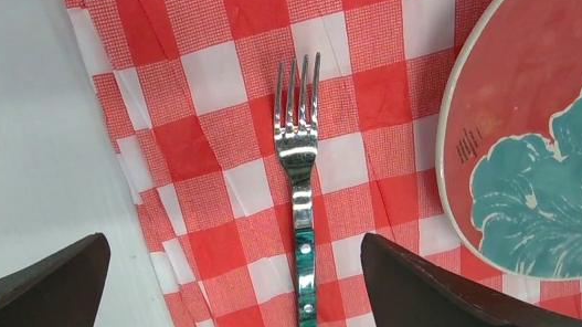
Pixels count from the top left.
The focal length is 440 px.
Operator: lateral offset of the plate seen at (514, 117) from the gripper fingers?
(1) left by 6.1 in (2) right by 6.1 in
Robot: (2)
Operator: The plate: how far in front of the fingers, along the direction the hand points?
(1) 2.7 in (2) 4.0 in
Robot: (2)
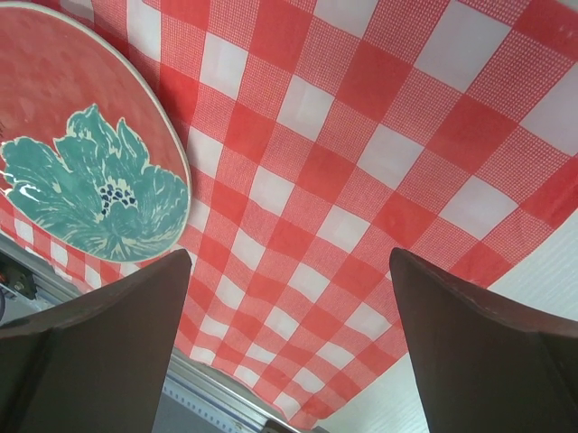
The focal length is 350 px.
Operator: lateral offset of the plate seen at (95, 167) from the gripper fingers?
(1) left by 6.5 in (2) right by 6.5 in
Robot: (1)
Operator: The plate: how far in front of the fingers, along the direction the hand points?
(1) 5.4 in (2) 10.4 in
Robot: (1)
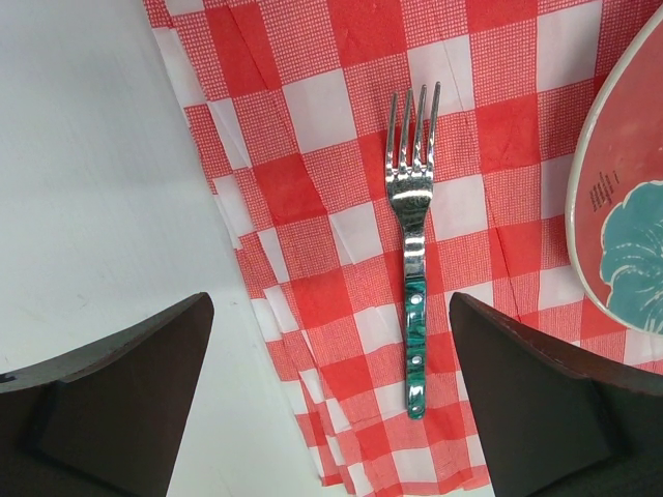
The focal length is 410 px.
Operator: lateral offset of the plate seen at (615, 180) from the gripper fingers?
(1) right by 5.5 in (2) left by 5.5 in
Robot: (1)
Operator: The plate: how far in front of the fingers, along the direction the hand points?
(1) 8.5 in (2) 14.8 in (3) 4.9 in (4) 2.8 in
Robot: (4)
